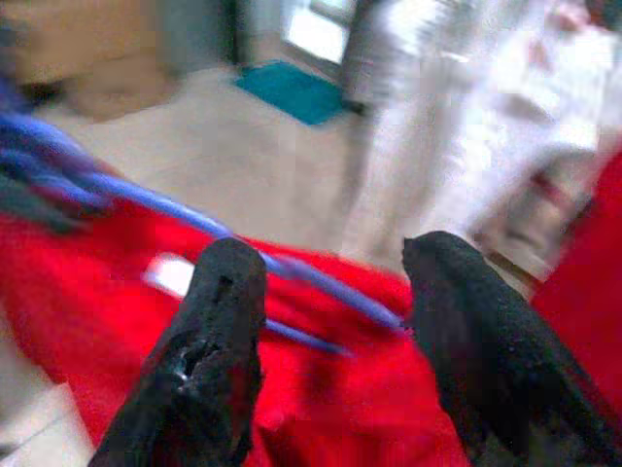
From this vantage point, how far off is the spot at pixel (193, 299), in meters? Roughly is fine. Return JSON.
Answer:
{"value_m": 0.07}
Estimate the distance from the camera to the spot at pixel (527, 51). (in meters) Roughly is fine. Return JSON.
Answer:
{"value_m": 0.49}
Let me know the depth of the spot at pixel (478, 117). (in meters) Roughly is fine. Return JSON.
Answer:
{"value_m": 0.57}
Work out how far the spot at pixel (401, 57) is from the camera's viewpoint. (in meters) Roughly is fine. Return JSON.
Answer:
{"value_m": 0.49}
What's the distance from my viewpoint to the spot at pixel (466, 108), in meters? Roughly is fine. Return JSON.
Answer:
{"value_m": 0.60}
Can you tell me whether the spot at pixel (523, 44) or the spot at pixel (552, 120) is closer to the camera? Return JSON.
Answer:
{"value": "spot at pixel (552, 120)"}
What distance separates the spot at pixel (478, 117) from the spot at pixel (193, 299), in meters? Roughly is fine. Return JSON.
Answer:
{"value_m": 0.58}
